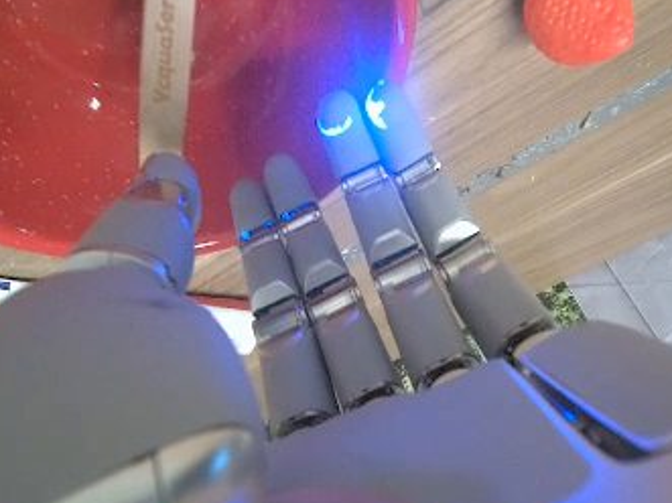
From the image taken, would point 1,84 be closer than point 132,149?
Yes

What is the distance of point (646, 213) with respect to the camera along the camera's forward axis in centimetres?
42.6

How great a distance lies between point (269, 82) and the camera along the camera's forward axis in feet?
0.62

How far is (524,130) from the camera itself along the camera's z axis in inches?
11.13

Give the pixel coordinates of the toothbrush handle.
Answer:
[167,19]

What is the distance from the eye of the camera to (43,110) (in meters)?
0.18

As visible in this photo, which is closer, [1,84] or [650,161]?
[1,84]

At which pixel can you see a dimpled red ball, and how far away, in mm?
[577, 1], 182 mm

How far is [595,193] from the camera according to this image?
1.212ft

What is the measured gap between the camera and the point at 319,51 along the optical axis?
17.2 centimetres

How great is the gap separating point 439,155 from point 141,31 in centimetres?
16.9

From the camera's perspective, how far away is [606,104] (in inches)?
11.10

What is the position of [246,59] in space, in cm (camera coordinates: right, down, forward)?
(-3.5, -7.0, 19.2)

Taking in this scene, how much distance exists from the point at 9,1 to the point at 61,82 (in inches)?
1.01

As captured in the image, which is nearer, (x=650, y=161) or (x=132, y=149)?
(x=132, y=149)

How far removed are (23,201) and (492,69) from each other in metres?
0.21

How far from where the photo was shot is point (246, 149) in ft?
0.63

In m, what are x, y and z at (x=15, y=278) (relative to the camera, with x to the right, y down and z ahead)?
(-0.180, 0.015, 0.268)

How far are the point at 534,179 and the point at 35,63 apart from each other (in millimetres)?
295
